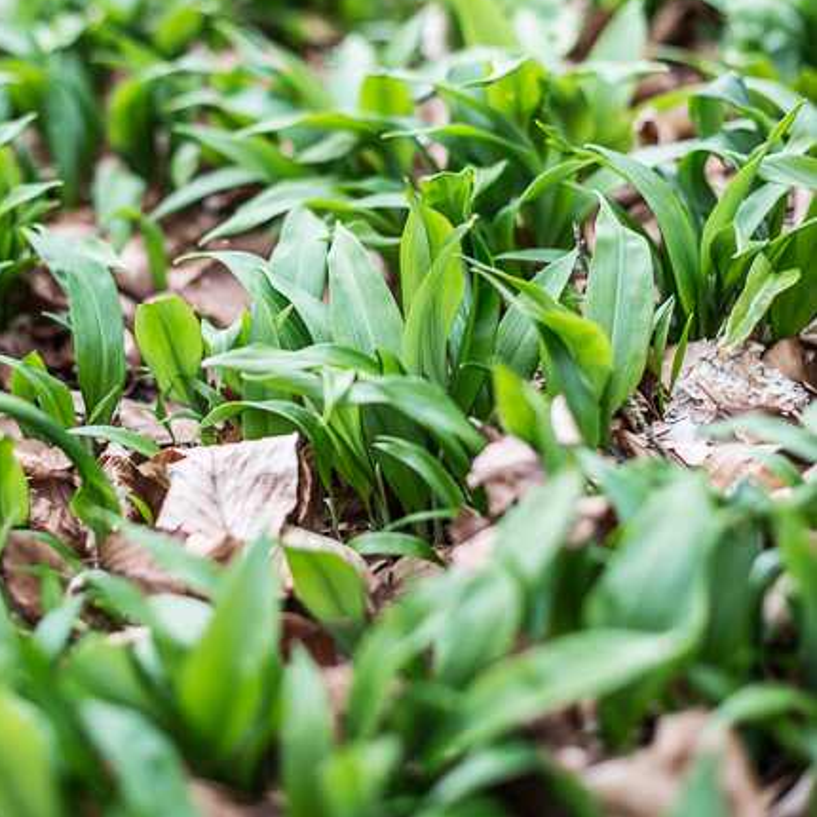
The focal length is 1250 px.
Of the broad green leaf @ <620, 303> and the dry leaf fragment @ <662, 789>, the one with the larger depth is the broad green leaf.
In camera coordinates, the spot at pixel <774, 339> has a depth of 626 millimetres.
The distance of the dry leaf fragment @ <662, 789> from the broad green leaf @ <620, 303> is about 237 millimetres.
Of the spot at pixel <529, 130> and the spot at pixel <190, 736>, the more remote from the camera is the spot at pixel <529, 130>.
